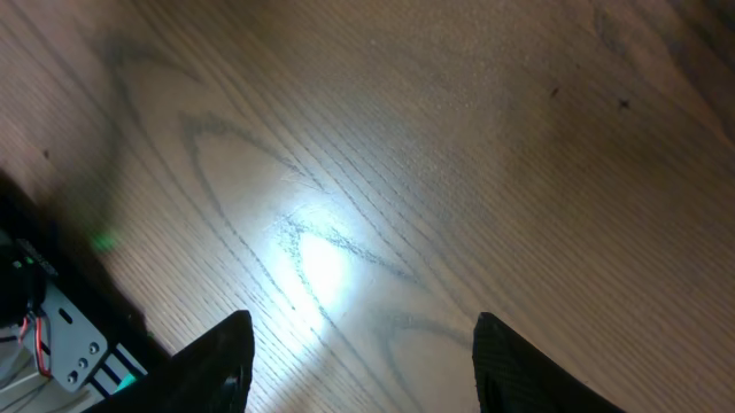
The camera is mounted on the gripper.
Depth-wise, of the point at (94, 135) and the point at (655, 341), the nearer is the point at (655, 341).
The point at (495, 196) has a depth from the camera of 236 mm.
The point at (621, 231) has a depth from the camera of 222 mm.
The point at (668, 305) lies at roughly 221 mm from the camera.
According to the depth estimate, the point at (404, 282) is 258 mm from the camera.
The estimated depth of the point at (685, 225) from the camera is 214 mm.
